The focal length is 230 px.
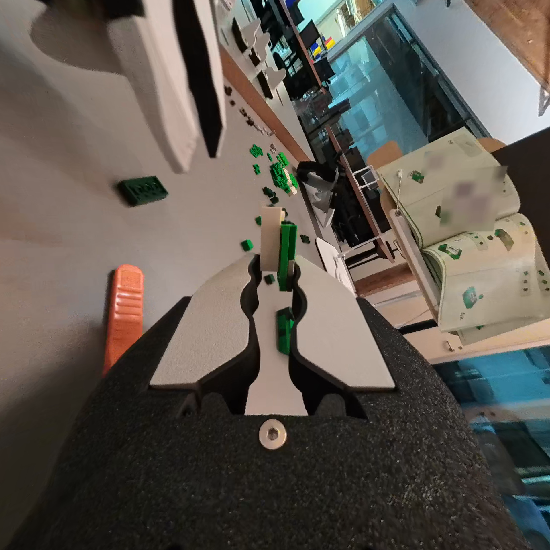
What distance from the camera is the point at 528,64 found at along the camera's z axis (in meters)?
2.96

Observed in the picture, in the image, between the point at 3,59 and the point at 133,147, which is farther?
the point at 133,147

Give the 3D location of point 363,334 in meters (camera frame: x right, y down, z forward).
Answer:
(0.030, 0.020, 0.078)

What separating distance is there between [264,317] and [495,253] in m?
0.42

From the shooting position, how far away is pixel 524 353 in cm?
291.0

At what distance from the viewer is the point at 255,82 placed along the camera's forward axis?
0.48 meters

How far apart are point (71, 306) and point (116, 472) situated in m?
0.10

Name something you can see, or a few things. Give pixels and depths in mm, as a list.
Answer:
- small green-and-white assembly (280, 247): 115 mm

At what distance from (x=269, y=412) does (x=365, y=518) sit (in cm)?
17.3

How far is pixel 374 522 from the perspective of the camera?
0.04 metres

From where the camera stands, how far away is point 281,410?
20.6 centimetres

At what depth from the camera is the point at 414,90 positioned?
12.932 ft

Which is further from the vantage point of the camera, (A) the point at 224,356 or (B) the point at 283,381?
(B) the point at 283,381

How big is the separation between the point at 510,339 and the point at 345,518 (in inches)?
157.74

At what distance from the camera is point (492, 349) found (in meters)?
2.85

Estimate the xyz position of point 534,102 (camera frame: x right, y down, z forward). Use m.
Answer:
(3.300, -2.191, 2.939)

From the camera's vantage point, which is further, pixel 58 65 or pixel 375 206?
pixel 375 206

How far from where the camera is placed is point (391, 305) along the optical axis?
3.58 metres
